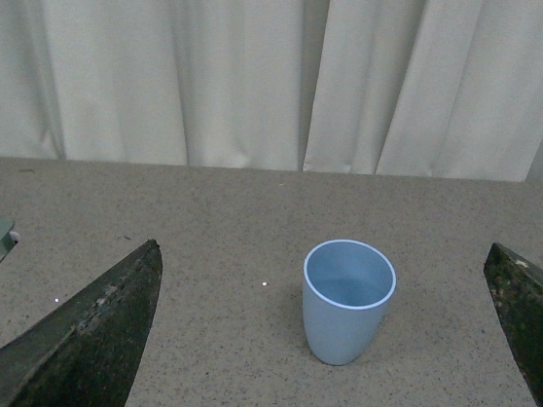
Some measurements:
Depth of the blue cup from the viewer?
=> 39.1 cm
Looking at the blue cup, how wide is it?
=> 7.0 cm
From the image, estimate how long the blue cup really is.
=> 11.3 cm
